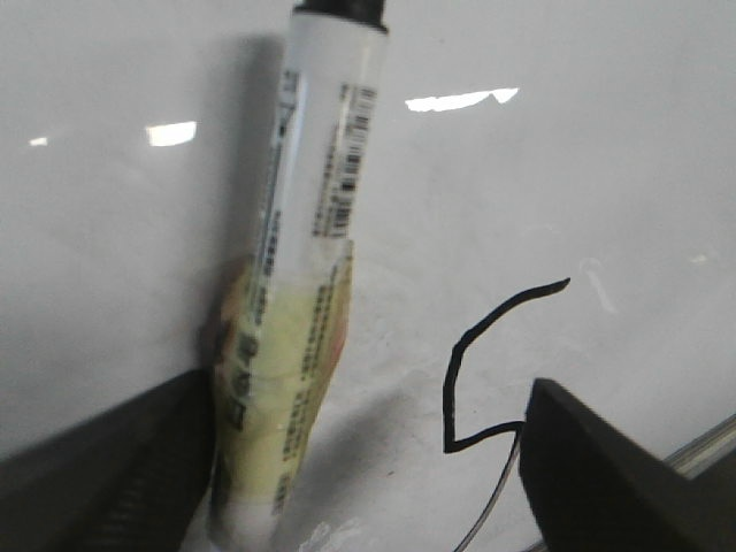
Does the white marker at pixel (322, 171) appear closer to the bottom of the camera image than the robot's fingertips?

No.

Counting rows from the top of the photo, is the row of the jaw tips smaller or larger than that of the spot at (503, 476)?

Smaller.

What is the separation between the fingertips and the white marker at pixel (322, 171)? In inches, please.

2in.

